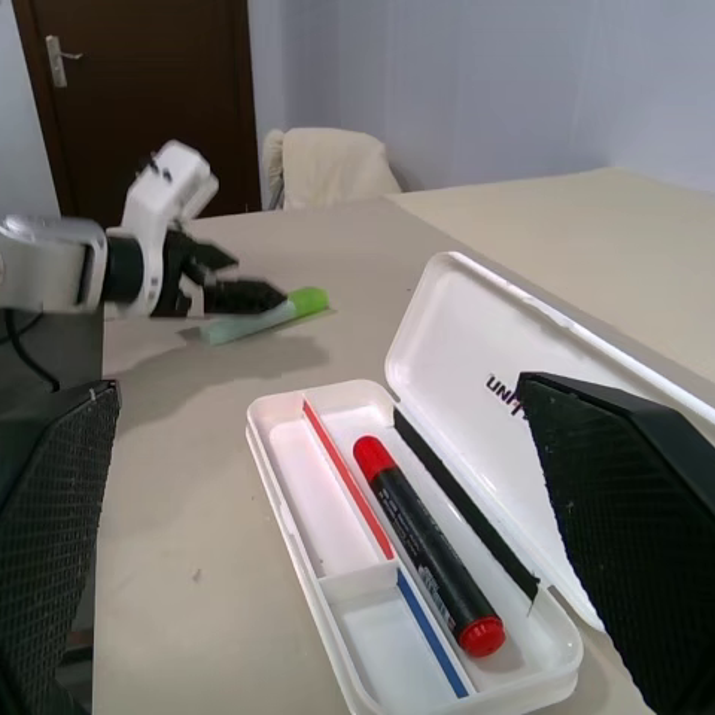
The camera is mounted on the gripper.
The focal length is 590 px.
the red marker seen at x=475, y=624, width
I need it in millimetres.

Close to 17 millimetres.

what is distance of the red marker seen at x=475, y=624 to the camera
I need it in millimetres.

I'd say 214 millimetres.

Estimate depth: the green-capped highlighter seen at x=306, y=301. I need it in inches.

Maybe 19.5 inches.

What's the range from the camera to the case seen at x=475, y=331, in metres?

About 0.304 metres from the camera.

